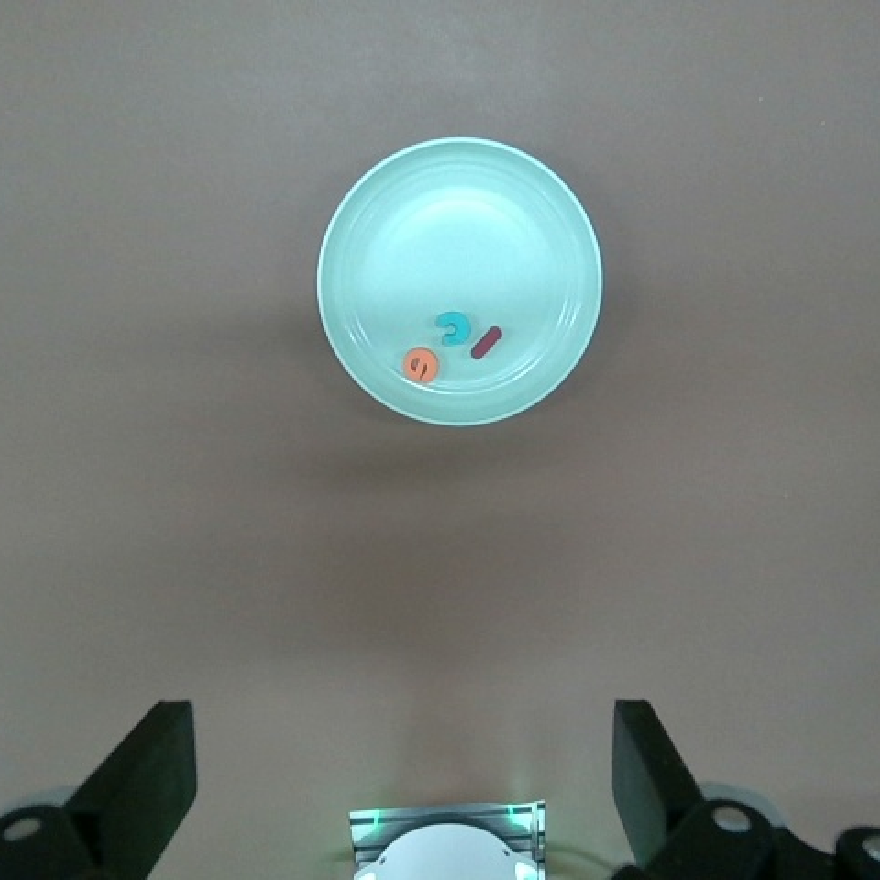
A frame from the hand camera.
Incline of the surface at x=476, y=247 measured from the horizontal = 1 deg
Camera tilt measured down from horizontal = 70 deg
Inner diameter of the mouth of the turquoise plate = 7 inches
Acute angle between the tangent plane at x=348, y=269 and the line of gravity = 64 deg
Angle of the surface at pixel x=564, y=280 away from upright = 63 deg
